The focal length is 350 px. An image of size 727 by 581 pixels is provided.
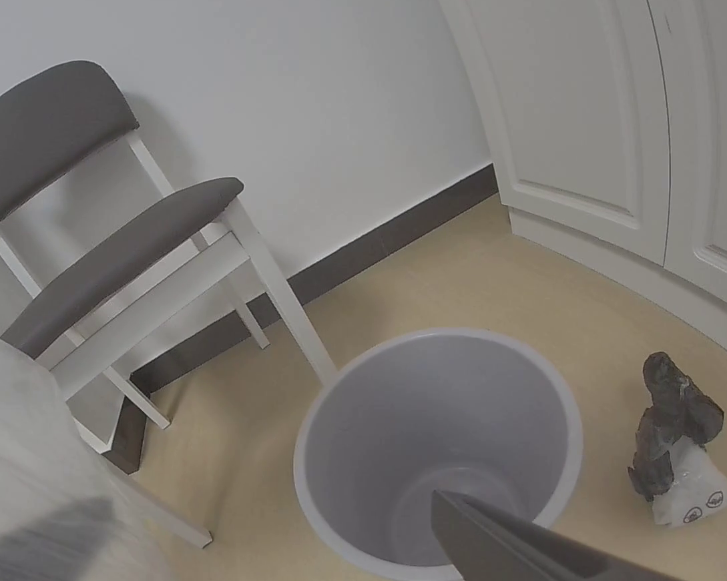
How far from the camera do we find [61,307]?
24.9 cm

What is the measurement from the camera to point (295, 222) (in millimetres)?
861

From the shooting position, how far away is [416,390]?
37.9 cm

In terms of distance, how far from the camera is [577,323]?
23.30 inches

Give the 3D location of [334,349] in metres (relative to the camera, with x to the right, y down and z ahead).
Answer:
(-0.062, 0.128, 0.757)

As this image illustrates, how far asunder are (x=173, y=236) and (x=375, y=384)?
259 millimetres

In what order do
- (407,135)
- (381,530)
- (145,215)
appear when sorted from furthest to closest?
1. (407,135)
2. (145,215)
3. (381,530)

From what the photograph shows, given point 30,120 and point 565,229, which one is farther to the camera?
point 565,229

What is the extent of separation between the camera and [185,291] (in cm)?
34.5

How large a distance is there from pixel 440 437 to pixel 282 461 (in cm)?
29.0

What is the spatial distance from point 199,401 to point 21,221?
634mm

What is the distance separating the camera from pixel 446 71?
2.845 ft

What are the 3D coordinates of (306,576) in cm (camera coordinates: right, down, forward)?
(-5.5, 38.5, 37.2)

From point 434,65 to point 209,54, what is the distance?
0.558m

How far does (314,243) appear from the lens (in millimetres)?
905

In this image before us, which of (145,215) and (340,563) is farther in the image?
(145,215)

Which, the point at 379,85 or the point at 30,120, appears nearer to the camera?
the point at 30,120

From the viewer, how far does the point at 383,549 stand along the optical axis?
0.346m

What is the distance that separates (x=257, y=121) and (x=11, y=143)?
51.6 cm

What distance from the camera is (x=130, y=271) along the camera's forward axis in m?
0.287

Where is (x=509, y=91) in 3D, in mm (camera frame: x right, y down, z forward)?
(286, -365, 605)

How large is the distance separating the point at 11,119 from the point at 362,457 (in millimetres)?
802

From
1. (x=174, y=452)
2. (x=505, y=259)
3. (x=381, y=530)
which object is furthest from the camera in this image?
(x=505, y=259)
